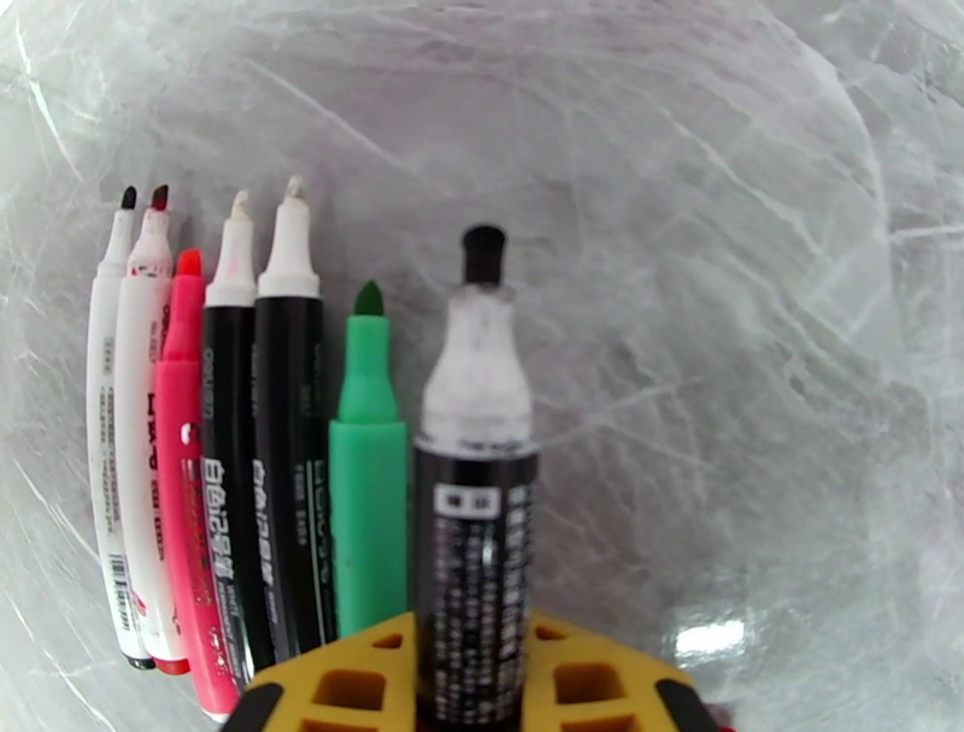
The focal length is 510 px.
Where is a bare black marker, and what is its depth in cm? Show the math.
Location: (475, 542)
Endpoints: (413, 477), (536, 479)
Apparent span = √((536 − 413)² + (479 − 477)²) = 123 px
Real span ≈ 1.4 cm
Distance = focal length × real span ÷ apparent span = 510 × 1.4 ÷ 123 = 5.8 cm
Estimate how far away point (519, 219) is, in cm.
9.5
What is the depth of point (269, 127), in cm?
10.6
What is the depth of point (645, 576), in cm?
9.2
